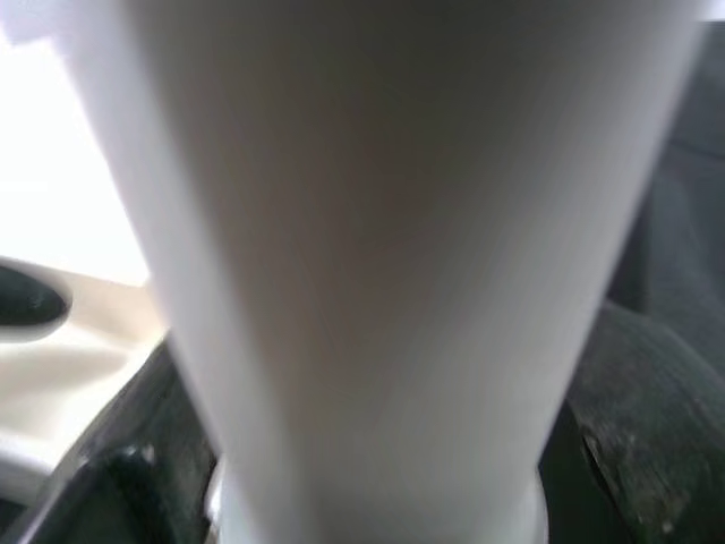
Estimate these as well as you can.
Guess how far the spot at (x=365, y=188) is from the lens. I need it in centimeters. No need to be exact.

5

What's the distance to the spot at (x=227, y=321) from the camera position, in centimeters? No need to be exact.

6

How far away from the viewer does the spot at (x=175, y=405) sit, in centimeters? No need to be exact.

6

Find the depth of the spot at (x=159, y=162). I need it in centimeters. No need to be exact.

6

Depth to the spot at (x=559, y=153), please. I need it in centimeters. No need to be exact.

5

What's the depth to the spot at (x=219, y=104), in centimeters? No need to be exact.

5

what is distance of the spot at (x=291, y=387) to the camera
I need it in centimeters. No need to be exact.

6

